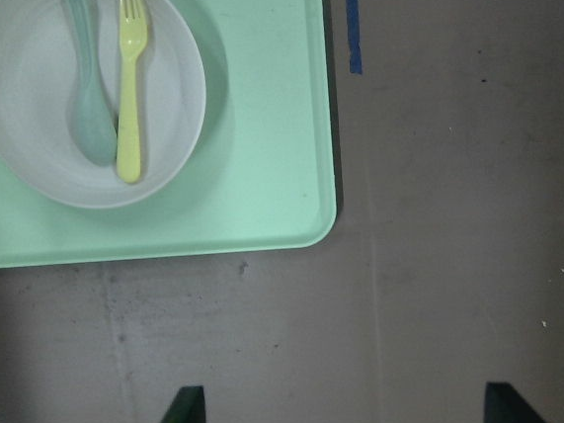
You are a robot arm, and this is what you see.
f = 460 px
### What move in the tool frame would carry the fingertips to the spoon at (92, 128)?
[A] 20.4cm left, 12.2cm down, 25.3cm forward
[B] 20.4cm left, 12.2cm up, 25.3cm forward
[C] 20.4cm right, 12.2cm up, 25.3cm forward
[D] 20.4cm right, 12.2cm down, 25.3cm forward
B

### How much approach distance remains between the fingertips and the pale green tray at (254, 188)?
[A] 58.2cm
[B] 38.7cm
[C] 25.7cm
C

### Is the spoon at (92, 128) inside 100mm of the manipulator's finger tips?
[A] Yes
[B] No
B

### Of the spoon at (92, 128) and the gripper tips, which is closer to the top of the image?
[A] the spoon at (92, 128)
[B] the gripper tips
A

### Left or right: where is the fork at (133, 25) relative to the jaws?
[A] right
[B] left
B

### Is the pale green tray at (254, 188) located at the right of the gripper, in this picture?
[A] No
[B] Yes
A

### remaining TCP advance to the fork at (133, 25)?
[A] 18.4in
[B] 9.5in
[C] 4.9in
B

